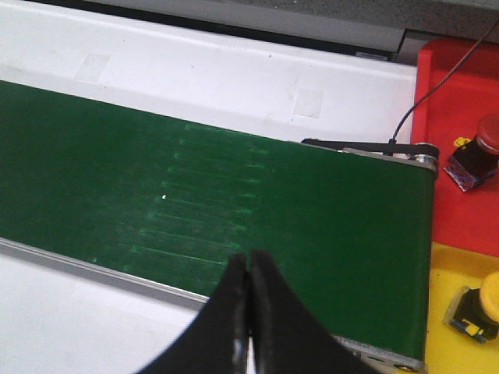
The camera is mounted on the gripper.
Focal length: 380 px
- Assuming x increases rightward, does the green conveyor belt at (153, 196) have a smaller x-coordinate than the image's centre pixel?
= yes
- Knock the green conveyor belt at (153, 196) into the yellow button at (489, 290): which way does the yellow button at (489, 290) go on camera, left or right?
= right
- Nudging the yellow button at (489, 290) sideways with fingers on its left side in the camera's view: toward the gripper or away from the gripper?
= away from the gripper
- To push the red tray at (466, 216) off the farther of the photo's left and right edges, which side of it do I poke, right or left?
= right
